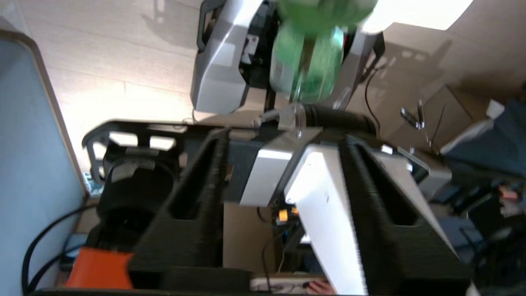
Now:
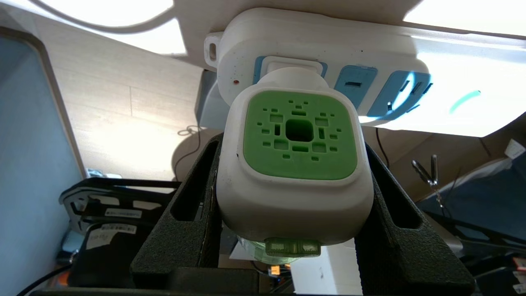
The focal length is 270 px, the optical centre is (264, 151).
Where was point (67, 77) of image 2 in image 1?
[60, 75]
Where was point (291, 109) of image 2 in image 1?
out of view
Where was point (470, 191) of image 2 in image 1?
[458, 155]
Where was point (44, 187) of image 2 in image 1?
[44, 189]
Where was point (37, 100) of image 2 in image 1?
[32, 99]
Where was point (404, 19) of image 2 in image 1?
out of view
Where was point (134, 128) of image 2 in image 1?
hidden
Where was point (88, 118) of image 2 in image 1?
[83, 118]
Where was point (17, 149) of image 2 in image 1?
[16, 148]
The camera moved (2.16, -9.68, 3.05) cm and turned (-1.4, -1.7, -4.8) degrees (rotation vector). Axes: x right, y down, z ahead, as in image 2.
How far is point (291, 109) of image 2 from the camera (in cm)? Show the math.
Match in image 1: out of view, so can't triangulate
Estimated depth ≈ 9.2 cm
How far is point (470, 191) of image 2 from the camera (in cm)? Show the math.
Match in image 1: (458, 155)
Lens distortion: small
Corrected for the turn = (458, 155) rotated by (1.4, 1.7, 4.8) degrees = (469, 165)
Shift in y = 165 - 191 = -26 px
Pixels from centre = 165 - 151 = 14 px
Depth = (focal length · move down - pixels from centre · move ahead) / shift = (270 · (-9.68) - 14 · 3.05) / (-26) = (-2613.6 - 42.7) / (-26) = -2656.3 / (-26) = 102.2 cm
